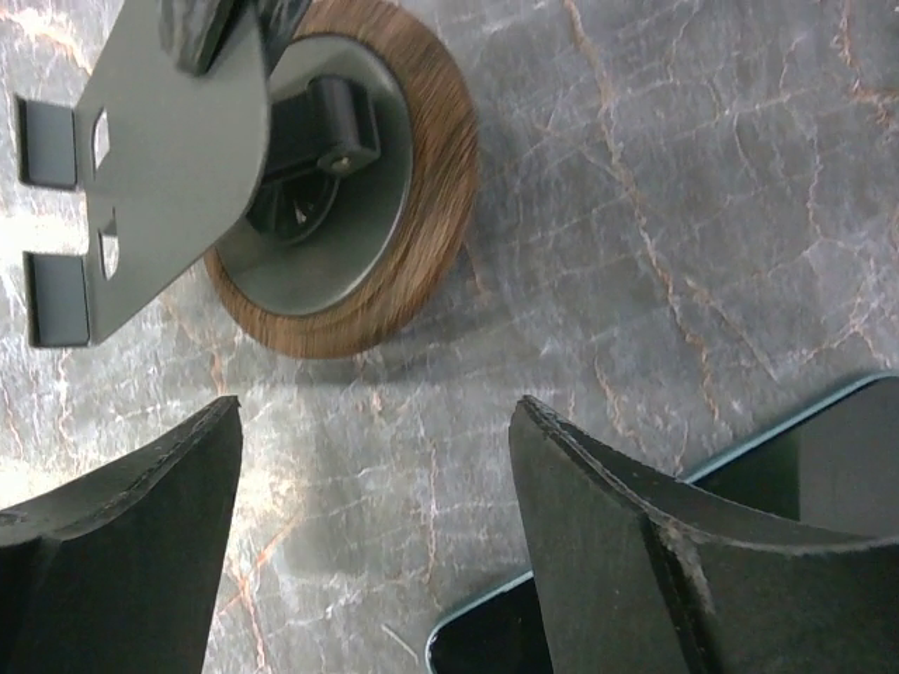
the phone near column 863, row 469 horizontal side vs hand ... Right
